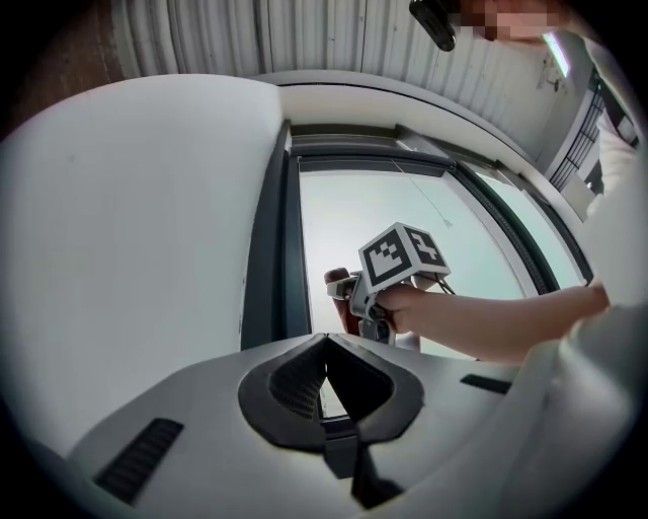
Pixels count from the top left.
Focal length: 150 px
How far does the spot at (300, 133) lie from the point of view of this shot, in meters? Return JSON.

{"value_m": 0.972}

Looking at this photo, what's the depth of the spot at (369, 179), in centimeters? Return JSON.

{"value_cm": 59.5}

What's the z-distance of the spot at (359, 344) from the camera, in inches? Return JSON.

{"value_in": 3.4}

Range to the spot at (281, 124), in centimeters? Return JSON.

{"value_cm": 78.5}

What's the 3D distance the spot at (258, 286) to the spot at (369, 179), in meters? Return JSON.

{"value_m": 0.608}

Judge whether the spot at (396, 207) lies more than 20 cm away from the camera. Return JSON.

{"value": true}

